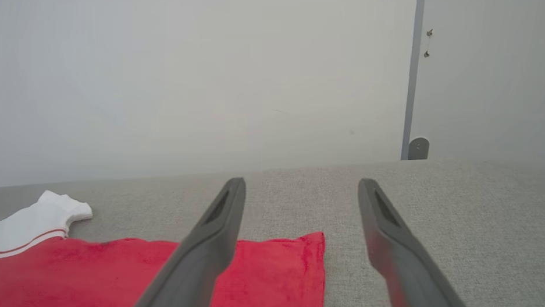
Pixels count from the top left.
[request] For this image, determine the depth of the spot at <360, 108>. (in millimetres) Answer in JSON.
[reply] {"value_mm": 526}
[request] Along the viewing direction, how far away is the spot at <484, 223>? (in millimetres) Answer in JSON.
[reply] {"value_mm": 255}
[request] What's the camera's distance to the spot at <483, 199>? (in millimetres) Answer in JSON.
[reply] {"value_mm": 284}
[request] Compute the depth difference, the spot at <203, 94> minus the spot at <249, 249>. (in millimetres) Answer in JSON.
[reply] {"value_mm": 294}
[request] How far from the camera would you say the spot at <98, 237> is? (in millimetres) Answer in JSON.
[reply] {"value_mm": 321}
[request] Camera-to-spot at <472, 78> range? (in millimetres) Answer in JSON.
[reply] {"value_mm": 522}
[request] Tell me the distance between the spot at <484, 223> and the spot at <249, 249>. (in millimetres) Answer in JSON.
[reply] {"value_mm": 226}
